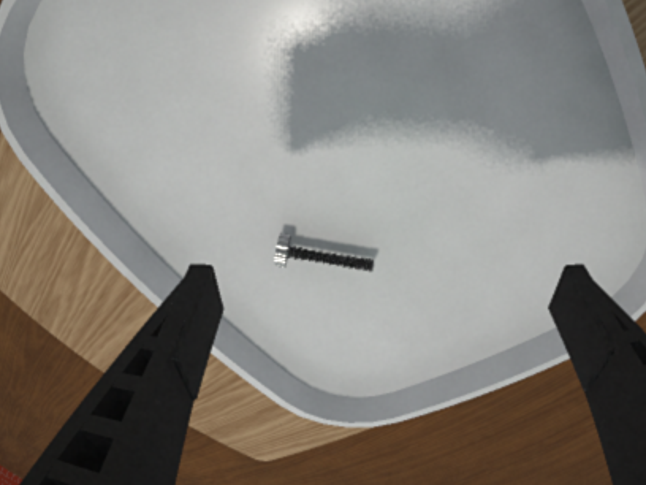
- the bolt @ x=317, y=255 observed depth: 17.0 cm
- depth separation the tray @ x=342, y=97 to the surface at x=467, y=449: 15.7 cm
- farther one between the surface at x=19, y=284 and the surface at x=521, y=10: the surface at x=19, y=284
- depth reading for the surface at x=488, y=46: 12.0 cm
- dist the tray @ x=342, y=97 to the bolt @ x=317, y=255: 6.5 cm
